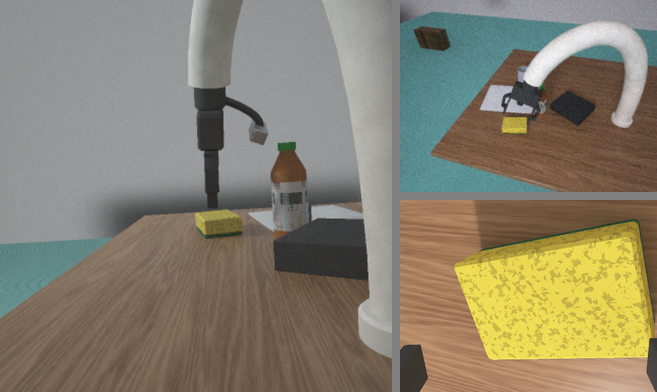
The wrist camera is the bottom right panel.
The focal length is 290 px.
- the sponge @ 563,295 distance from viewpoint: 0.158 meters
- the surface at 516,253 camera depth: 0.160 meters
- depth reading for the surface at 578,313: 0.159 meters
- the surface at 462,282 depth: 0.182 meters
- camera depth of the surface at 519,249: 0.166 meters
- distance camera to the surface at 610,212: 0.163 meters
- lens-to-surface at 472,276 distance: 0.177 meters
- the surface at 581,379 range from camera: 0.223 meters
